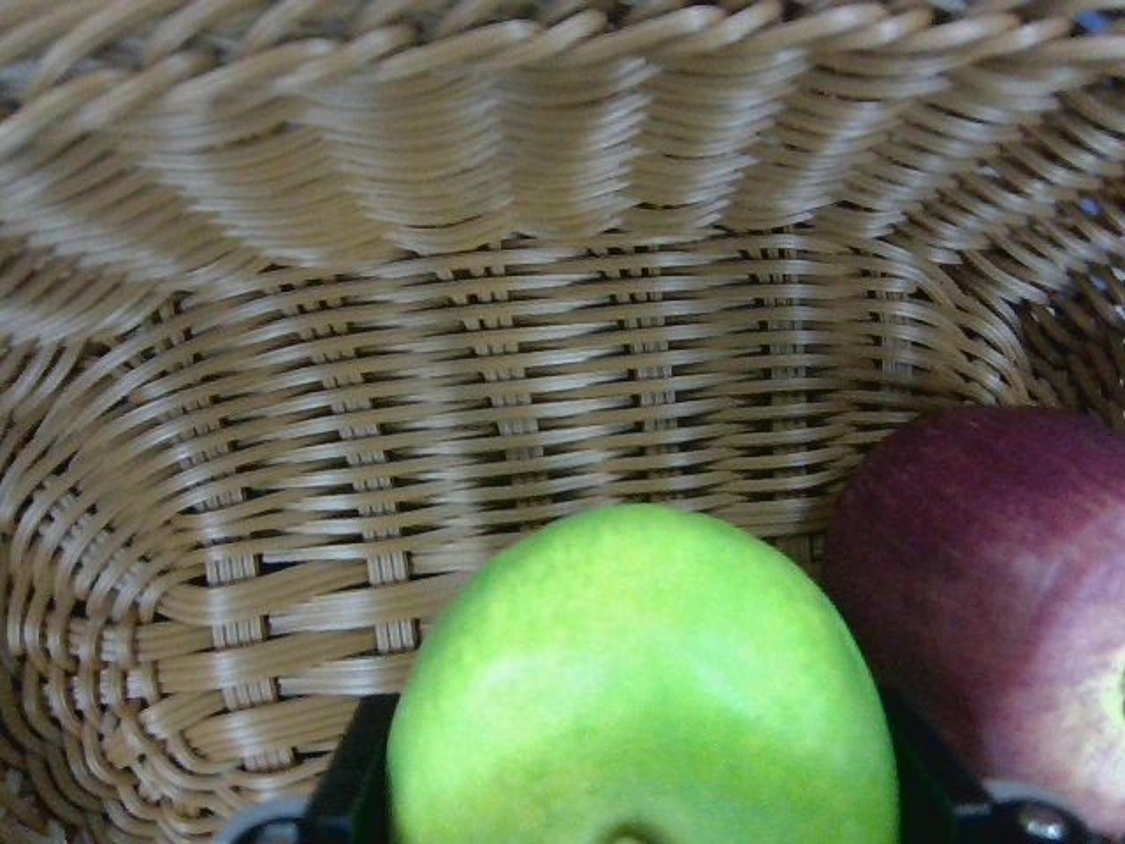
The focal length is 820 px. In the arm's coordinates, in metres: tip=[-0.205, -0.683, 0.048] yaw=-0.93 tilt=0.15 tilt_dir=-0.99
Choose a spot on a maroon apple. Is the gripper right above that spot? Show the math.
Maroon apple: at (974, 575)
Where the gripper would land: (591, 643)
Gap right in the image: about 0.059 m
Gap up in the image: about 0.030 m
Image right, in the arm's axes = (cos(yaw), sin(yaw)) = (cos(-0.93), sin(-0.93)) = (0.598, -0.802)
Image up, in the arm's axes = (-sin(yaw), cos(yaw)) = (0.802, 0.598)
Move = gap right * image right + gap up * image up = 0.059 * (0.598, -0.802) + 0.030 * (0.802, 0.598) = (0.059, -0.029) m
New position = tip + move = (-0.205, -0.683) + (0.059, -0.029) = (-0.146, -0.712) m
Distance to move = sqrt(0.059^2 + (-0.029)^2) = 0.066 m
Lined up (within 0.02 m)? 0.066 >= 0.02, so no
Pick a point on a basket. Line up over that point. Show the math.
Basket: at (380, 285)
Where the gripper would land: (591, 643)
Gap right in the image: about -0.045 m
Gap up in the image: about 0.086 m
Image right, in the arm's axes = (cos(yaw), sin(yaw)) = (cos(-0.93), sin(-0.93)) = (0.598, -0.802)
Image up, in the arm's axes = (-sin(yaw), cos(yaw)) = (0.802, 0.598)
Move = gap right * image right + gap up * image up = -0.045 * (0.598, -0.802) + 0.086 * (0.802, 0.598) = (0.042, 0.088) m
New position = tip + move = (-0.205, -0.683) + (0.042, 0.088) = (-0.163, -0.595) m
Distance to move = sqrt(0.042^2 + 0.088^2) = 0.098 m
Lined up already (within 0.02 m)? 0.098 >= 0.02, so no
